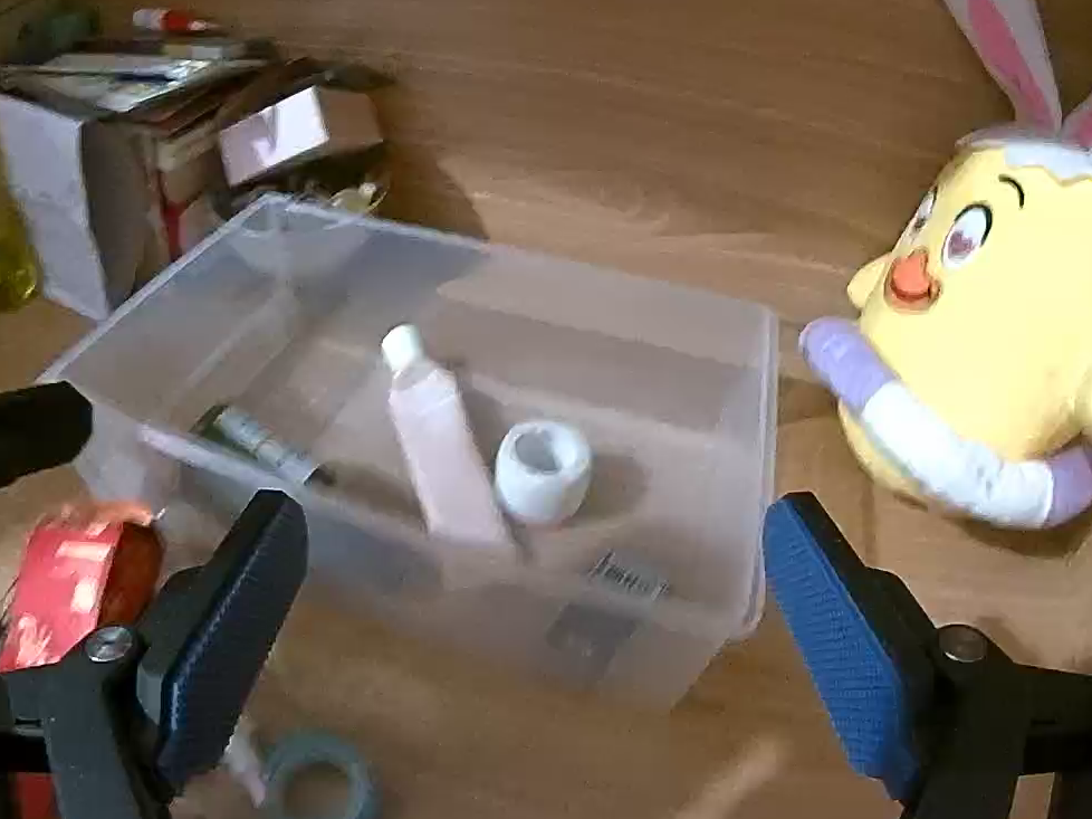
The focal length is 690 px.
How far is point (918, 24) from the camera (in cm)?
29.2
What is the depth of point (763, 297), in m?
0.407
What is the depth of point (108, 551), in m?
0.204
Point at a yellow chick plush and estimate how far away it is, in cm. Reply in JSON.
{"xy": [980, 377], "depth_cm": 22.5}
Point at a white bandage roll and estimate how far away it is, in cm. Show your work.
Pixel: (546, 458)
Edges: (543, 421), (543, 525)
Span in pixels = 525 − 421 = 104 px
True span ≈ 4.3 cm
Distance from the camera = focal length × true span ÷ span in pixels = 690 × 4.3 ÷ 104 = 28.5 cm
